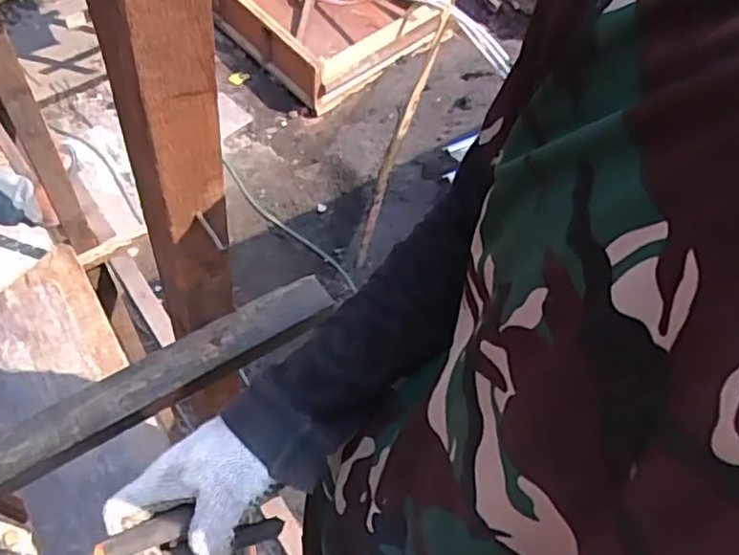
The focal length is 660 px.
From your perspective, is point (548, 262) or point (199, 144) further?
point (199, 144)

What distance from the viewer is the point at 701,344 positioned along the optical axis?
0.19 metres

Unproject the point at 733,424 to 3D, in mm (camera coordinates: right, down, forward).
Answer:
(95, 38, 179)

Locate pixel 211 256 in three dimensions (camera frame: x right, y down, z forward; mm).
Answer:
(-137, -18, 567)

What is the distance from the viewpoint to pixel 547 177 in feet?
0.85

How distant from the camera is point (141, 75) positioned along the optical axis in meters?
0.38

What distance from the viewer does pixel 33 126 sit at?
119.4 cm

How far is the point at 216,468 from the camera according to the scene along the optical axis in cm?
40.8

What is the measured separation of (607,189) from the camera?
230mm

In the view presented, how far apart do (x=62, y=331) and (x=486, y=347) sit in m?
1.31

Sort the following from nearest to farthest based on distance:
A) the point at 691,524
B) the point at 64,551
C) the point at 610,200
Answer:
1. the point at 691,524
2. the point at 610,200
3. the point at 64,551

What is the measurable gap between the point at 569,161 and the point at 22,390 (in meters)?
1.35

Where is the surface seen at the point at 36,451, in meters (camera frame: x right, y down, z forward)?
(-0.302, 0.157, 0.580)

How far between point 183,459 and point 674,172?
336 mm

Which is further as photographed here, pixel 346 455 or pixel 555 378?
pixel 346 455

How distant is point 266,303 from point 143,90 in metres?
0.33

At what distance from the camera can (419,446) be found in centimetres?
36.6

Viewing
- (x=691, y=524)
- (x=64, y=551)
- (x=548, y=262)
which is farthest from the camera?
(x=64, y=551)

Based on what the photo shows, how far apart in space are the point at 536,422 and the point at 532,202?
0.09 meters

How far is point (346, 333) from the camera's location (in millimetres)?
444

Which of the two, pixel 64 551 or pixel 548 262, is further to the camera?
pixel 64 551

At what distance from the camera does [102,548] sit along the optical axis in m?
0.41

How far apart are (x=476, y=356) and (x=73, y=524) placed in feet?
3.88
